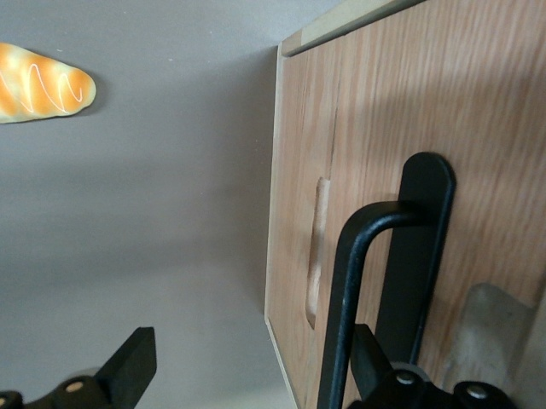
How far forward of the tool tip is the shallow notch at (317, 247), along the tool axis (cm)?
9.2
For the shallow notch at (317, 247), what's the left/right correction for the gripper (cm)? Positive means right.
4.5
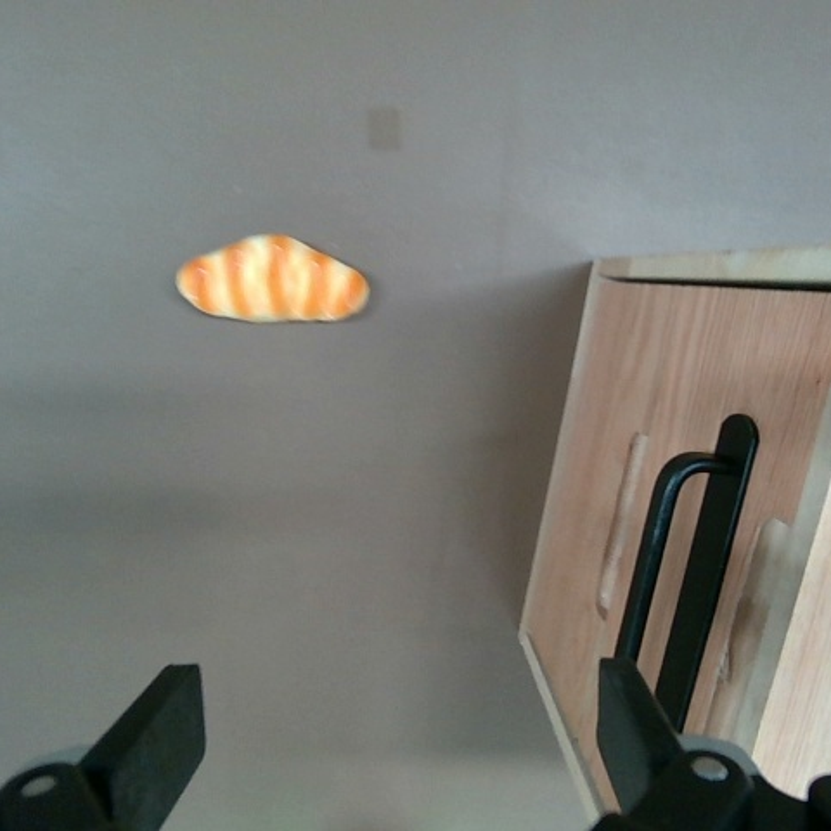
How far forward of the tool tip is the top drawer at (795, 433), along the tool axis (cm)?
11.0
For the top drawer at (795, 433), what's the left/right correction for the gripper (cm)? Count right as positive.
15.2
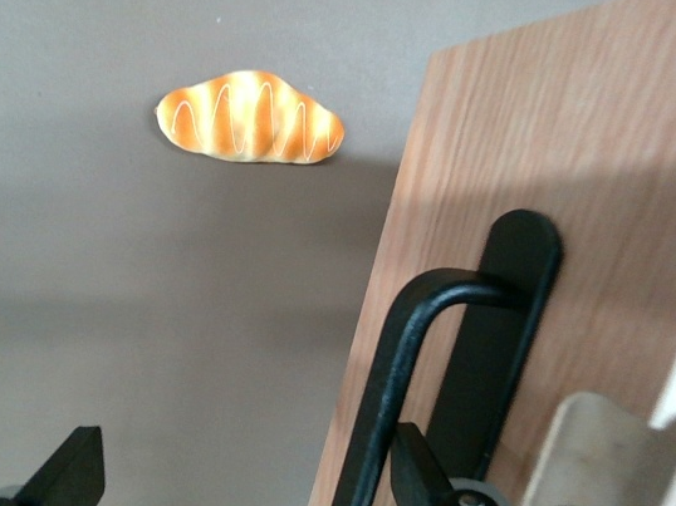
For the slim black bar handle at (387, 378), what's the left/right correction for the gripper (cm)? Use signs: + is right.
4.2
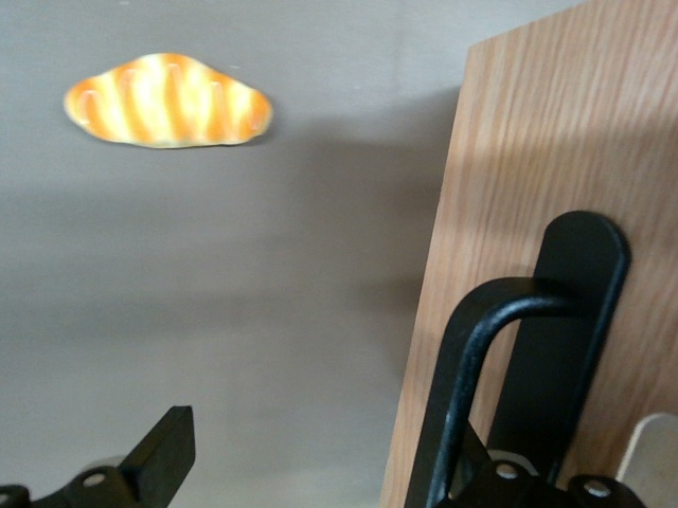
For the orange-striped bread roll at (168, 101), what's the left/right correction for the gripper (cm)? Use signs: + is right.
-10.4
